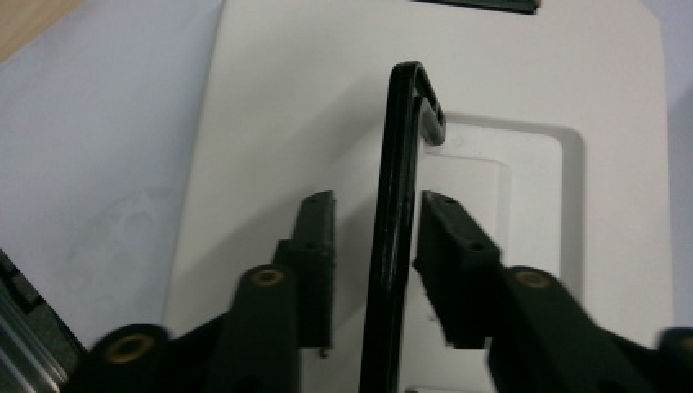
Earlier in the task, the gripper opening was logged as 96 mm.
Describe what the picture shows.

Two dark gripper fingers sit on either side of a long black strip-like piece, above a pale panel with a recessed area.

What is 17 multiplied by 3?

17 multiplied by 3 is 51.

i need the depth for the spot at pixel [244, 59]
Report lengths in mm.

It's 133 millimeters away.

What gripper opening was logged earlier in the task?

The gripper opening was logged as 96 mm.

depth from camera for the spot at pixel [355, 215]
Report lengths in mm.

It's 126 millimeters away.

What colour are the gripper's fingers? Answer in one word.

Black

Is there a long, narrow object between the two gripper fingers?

Yes, a long, narrow object is between the two fingers.

Which of the lid at pixel [278, 107] and the handle at pixel [399, 164] is the camera farther from?

The lid is the more distant one.

What is the depth value of the spot at pixel [445, 56], in mm?

Estimated at 134 millimeters.

